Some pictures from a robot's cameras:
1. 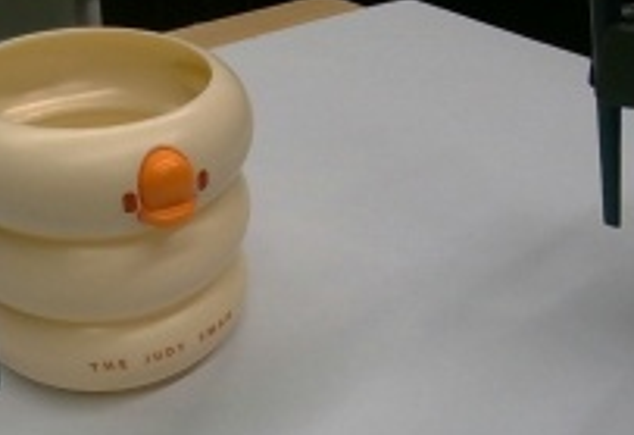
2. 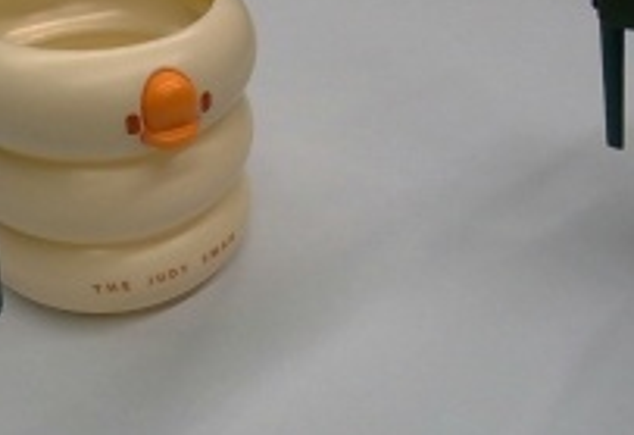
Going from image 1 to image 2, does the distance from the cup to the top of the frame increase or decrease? Decrease.
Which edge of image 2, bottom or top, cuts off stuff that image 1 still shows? Top.
